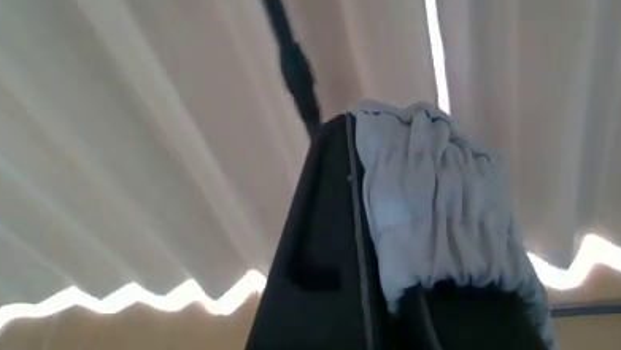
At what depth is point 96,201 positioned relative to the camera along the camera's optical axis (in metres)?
1.064

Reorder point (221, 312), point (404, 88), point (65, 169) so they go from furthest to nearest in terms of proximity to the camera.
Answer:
point (221, 312), point (65, 169), point (404, 88)

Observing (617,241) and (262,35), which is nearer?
(262,35)

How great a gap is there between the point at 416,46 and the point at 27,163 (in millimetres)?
751

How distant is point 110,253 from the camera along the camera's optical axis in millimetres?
1219

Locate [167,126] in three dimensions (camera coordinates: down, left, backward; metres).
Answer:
(-0.086, 0.247, -0.907)

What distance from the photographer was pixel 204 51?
760 millimetres

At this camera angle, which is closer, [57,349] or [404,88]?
[404,88]

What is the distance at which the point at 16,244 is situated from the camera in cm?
121.6

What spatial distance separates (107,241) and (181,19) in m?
0.646

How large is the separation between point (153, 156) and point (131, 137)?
2.27 inches

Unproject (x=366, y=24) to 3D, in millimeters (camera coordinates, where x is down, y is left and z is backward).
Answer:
(-215, -80, -728)

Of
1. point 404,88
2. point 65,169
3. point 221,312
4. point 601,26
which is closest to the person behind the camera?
point 601,26

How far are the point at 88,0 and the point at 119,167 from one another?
1.168 ft

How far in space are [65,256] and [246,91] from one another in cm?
71.0

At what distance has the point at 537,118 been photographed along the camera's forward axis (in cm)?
81.4

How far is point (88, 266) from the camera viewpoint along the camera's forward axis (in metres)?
1.275

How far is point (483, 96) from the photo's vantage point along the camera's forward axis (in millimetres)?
780

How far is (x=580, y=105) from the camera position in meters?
0.767

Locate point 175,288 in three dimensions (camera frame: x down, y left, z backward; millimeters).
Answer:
(284, 338, -1326)

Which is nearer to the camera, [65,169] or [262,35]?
[262,35]

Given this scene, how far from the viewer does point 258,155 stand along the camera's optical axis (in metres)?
0.929

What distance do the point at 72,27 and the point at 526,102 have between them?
70.0 centimetres
